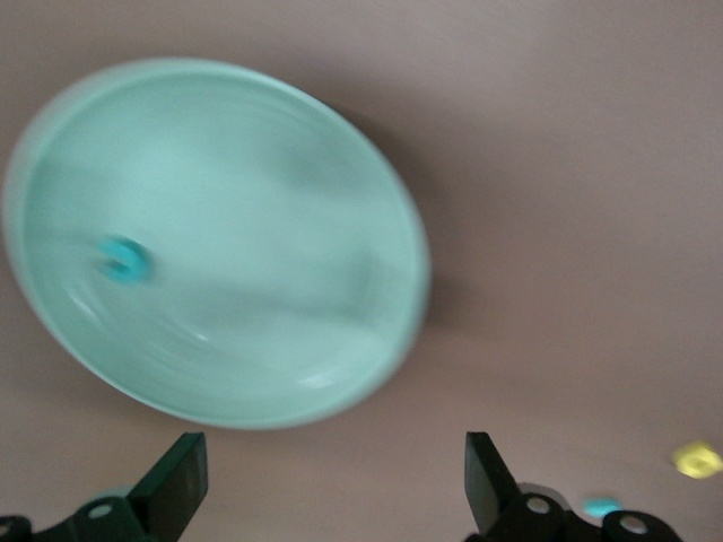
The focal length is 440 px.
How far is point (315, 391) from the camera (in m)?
0.263
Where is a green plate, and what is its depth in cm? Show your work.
Location: (215, 242)
Edges: (23, 136), (406, 349)
Apparent span = √((406 - 23)² + (349 - 136)²) = 438 px
True span ≈ 21.6 cm
Depth = focal length × true span / apparent span = 440 × 21.6 / 438 = 21.7 cm
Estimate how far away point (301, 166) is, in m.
0.208
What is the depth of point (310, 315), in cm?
24.8
